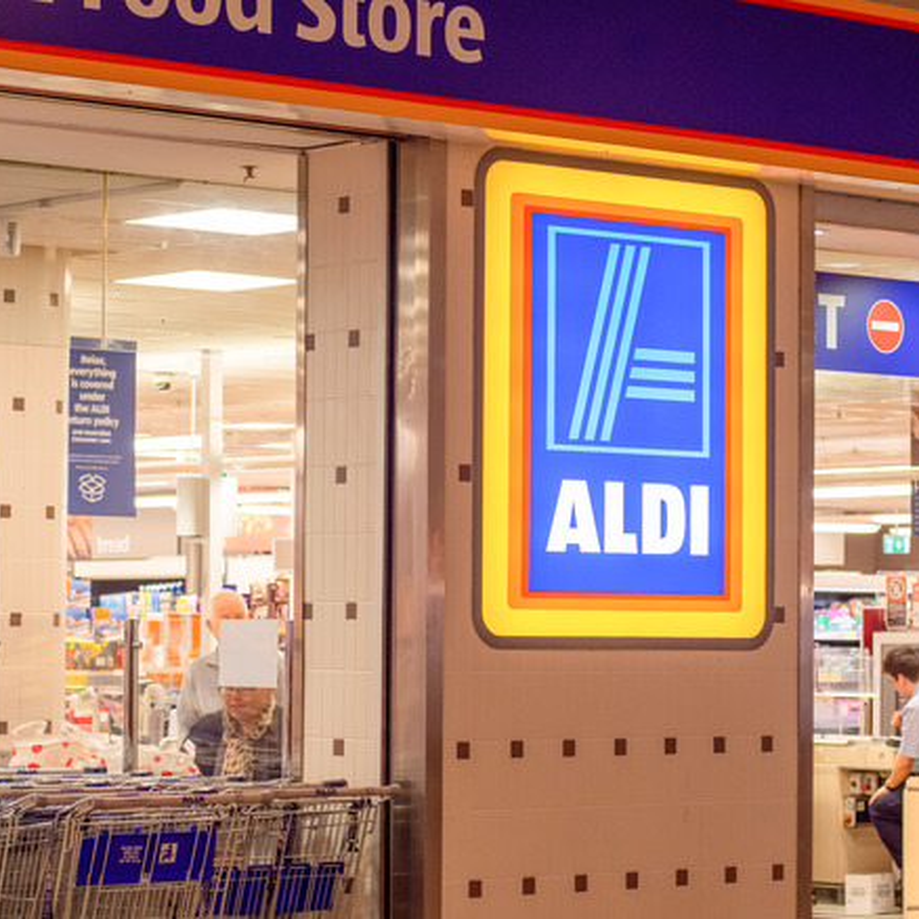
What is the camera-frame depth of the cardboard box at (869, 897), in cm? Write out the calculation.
Edge pixels: (844, 894), (894, 894)
Physical size across the line of sight ≈ 31.1 cm
Size in the image = 894 - 844 = 50 px
Focal length ≈ 2060 px
Distance from the camera = focal length · physical size / size in the image = 2060 · 31.1 / 50 = 1281.3 cm
